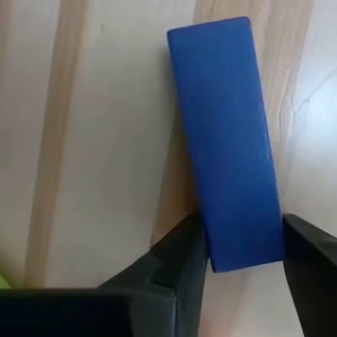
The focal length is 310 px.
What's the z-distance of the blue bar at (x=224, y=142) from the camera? approximately 0.091 meters
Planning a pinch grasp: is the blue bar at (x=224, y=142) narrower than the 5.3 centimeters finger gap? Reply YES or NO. YES
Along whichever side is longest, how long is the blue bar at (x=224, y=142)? approximately 0.074 meters
